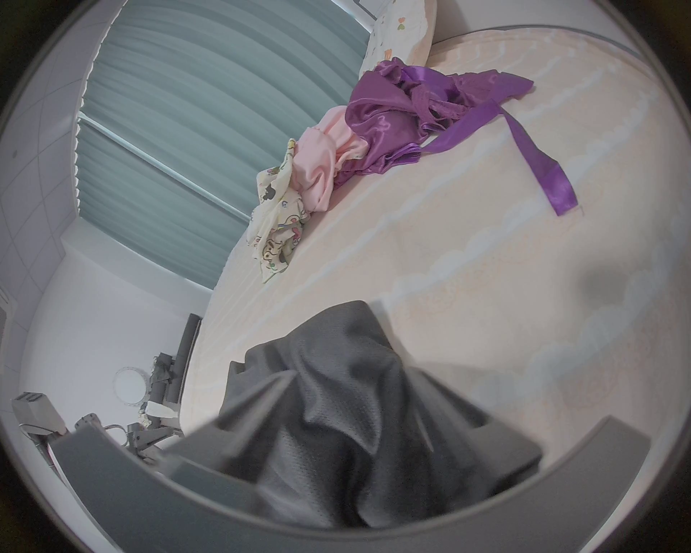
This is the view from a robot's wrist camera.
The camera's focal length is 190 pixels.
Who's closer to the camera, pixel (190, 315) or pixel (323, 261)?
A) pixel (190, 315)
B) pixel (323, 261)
B
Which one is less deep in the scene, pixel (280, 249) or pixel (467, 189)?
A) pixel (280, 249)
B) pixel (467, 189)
B
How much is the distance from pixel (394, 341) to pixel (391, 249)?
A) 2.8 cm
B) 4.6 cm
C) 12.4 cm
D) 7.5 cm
D
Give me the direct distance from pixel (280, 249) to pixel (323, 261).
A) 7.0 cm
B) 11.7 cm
B
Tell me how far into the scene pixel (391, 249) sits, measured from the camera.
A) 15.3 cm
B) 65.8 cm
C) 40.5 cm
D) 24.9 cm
A
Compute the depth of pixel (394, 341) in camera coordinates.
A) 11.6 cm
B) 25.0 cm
A
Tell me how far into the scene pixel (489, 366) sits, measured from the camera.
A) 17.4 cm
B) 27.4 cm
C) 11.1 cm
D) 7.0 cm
D
